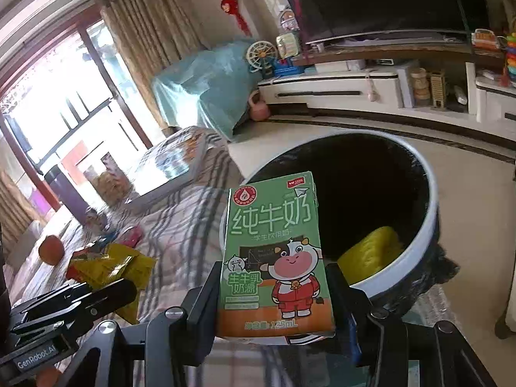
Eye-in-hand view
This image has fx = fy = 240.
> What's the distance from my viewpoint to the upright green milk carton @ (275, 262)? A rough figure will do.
Approximately 4 inches
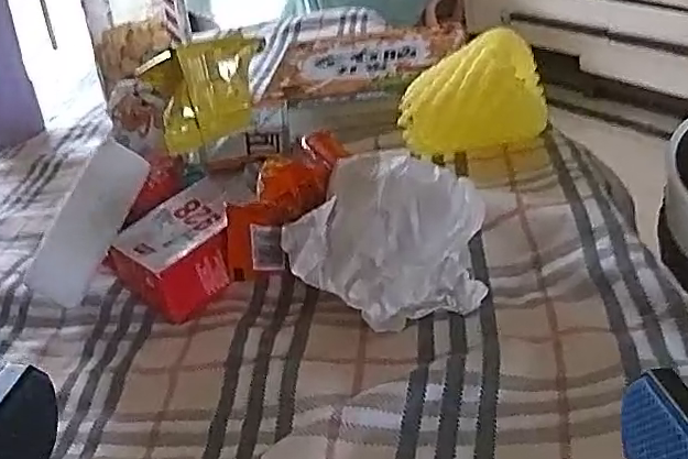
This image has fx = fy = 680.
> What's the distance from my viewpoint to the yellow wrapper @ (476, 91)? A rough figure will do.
Approximately 14 inches
